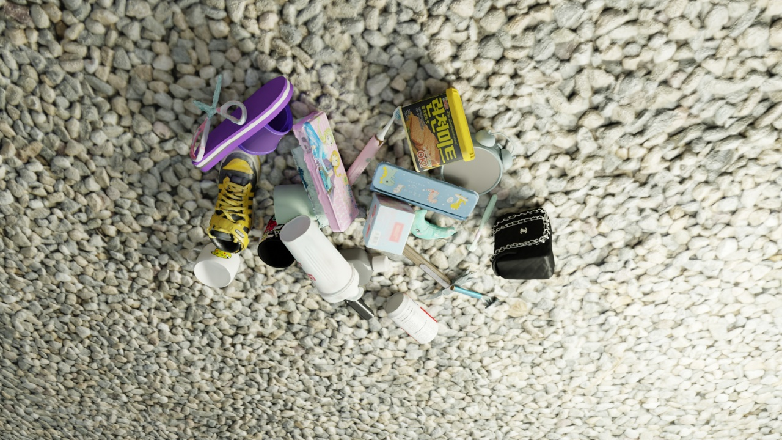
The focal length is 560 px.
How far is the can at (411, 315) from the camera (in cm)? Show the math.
Edges: (388, 298), (434, 337)
Physical span across the line of sight ≈ 14.6 cm
Span in the image = √((434 - 388)² + (337 - 298)²) = 60 px
Depth = focal length × physical span / span in the image = 560 × 14.6 / 60 = 136.3 cm
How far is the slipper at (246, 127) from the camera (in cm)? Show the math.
Edges: (190, 148), (293, 87)
Physical span across the line of sight ≈ 22.7 cm
Span in the image = √((293 - 190)² + (148 - 87)²) = 120 px
Depth = focal length × physical span / span in the image = 560 × 22.7 / 120 = 105.9 cm
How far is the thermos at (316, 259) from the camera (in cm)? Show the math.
Edges: (296, 217), (355, 300)
Physical span across the line of sight ≈ 21.6 cm
Span in the image = √((355 - 296)² + (300 - 217)²) = 102 px
Depth = focal length × physical span / span in the image = 560 × 21.6 / 102 = 118.6 cm
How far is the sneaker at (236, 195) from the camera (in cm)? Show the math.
Edges: (244, 151), (222, 251)
Physical span across the line of sight ≈ 21.1 cm
Span in the image = √((244 - 222)² + (251 - 151)²) = 102 px
Depth = focal length × physical span / span in the image = 560 × 21.1 / 102 = 115.8 cm
